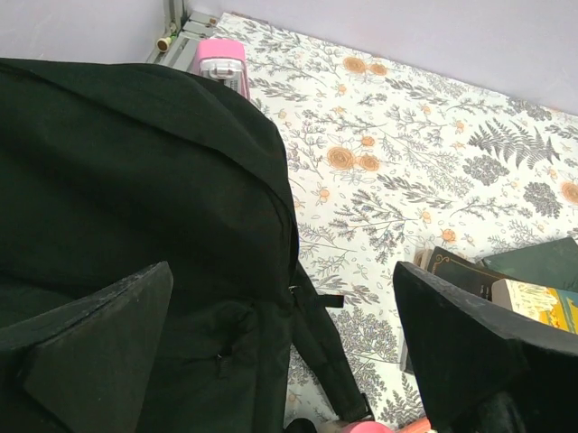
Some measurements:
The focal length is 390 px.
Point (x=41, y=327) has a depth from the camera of 3.2 inches.
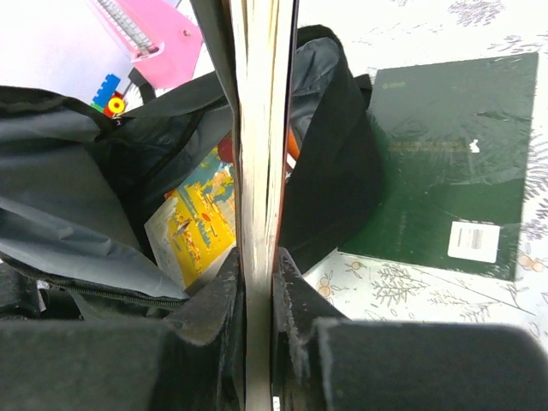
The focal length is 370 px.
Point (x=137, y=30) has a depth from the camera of 21.9 inches.
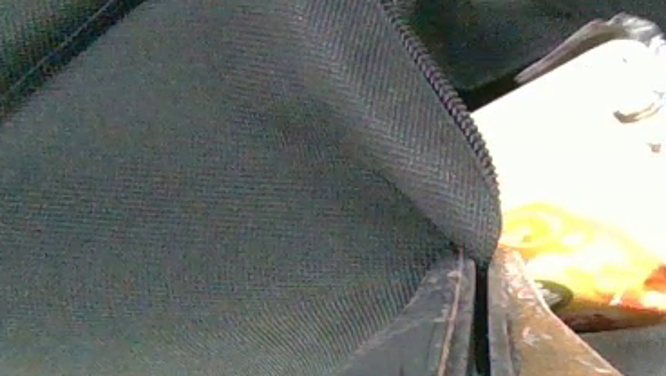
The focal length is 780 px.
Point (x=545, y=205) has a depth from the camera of 6.6 inches.
